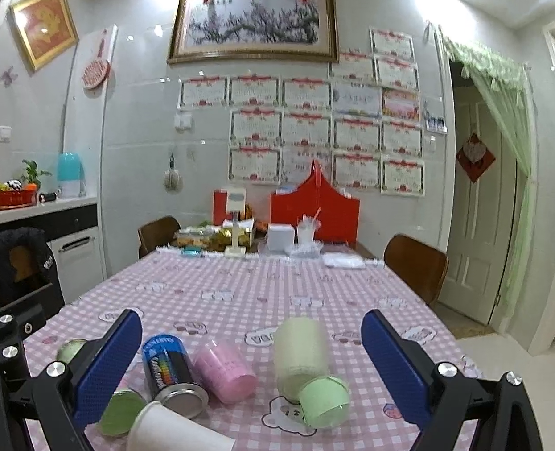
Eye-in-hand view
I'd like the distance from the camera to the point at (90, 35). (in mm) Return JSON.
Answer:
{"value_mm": 1268}
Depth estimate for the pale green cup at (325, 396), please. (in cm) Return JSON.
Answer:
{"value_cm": 25.8}
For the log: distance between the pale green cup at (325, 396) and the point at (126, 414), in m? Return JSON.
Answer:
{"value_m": 0.220}
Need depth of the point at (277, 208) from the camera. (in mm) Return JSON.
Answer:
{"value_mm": 1266}
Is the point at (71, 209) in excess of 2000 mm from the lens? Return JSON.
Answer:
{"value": false}
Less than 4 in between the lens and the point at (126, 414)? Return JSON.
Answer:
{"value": false}
